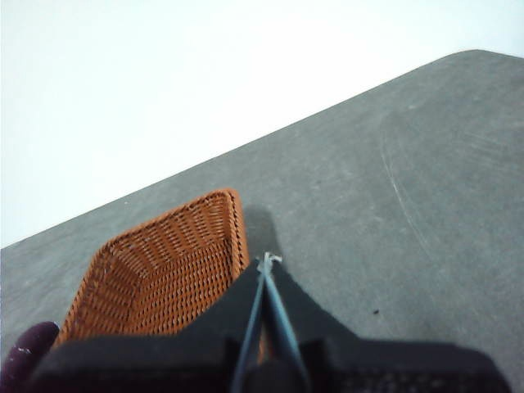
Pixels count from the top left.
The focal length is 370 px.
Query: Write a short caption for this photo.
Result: A robot gripper reaches over a grey surface beside a brown woven basket.
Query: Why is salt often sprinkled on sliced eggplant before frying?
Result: to draw out moisture
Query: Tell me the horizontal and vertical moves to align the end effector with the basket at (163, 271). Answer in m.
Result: Left: 0.129 meters, down: 0.180 meters.
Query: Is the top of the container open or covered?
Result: open
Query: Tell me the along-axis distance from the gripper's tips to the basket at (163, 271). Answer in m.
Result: 0.276 meters.
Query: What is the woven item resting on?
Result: a grey surface
